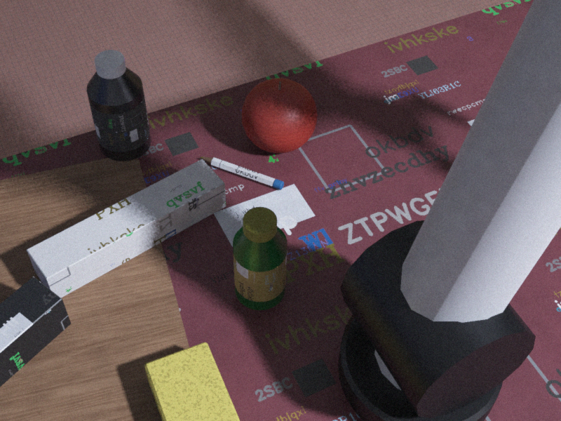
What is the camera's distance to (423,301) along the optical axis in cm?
57.6

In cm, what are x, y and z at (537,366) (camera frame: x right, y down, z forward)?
(23.5, 14.3, 71.3)

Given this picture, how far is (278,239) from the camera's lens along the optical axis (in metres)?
0.689

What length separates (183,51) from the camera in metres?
1.956

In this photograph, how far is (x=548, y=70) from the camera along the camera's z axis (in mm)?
432

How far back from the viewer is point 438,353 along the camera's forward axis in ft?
1.857

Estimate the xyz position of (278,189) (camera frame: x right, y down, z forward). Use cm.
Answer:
(-0.3, -2.3, 83.9)

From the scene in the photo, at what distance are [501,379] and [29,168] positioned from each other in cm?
53.9

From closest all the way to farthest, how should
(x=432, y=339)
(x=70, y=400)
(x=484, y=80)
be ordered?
1. (x=432, y=339)
2. (x=70, y=400)
3. (x=484, y=80)

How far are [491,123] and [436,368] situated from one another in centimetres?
19.0

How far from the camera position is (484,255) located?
52.3cm

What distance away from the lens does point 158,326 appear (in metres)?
0.731

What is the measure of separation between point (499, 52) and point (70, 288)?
609 mm

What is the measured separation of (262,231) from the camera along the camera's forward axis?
67.0cm

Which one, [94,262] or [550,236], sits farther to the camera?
[94,262]

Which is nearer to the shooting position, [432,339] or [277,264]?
[432,339]

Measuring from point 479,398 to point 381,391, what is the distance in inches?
3.24
